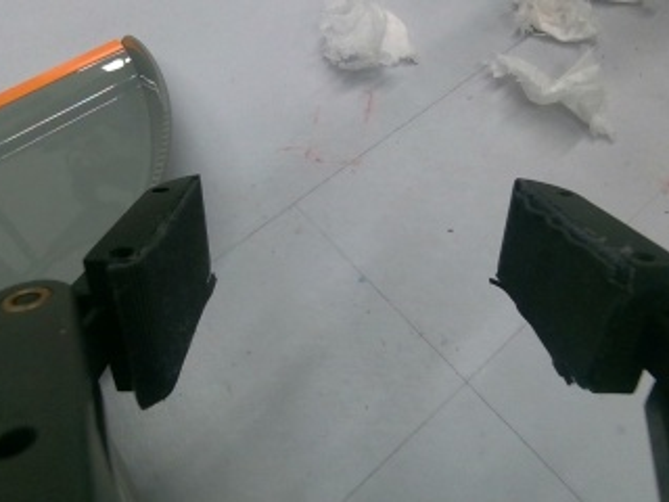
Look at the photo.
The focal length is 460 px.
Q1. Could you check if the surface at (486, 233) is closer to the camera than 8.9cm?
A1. no

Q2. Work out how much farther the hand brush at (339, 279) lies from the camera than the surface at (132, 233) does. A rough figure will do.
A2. No hand brush in view, so I can't say.

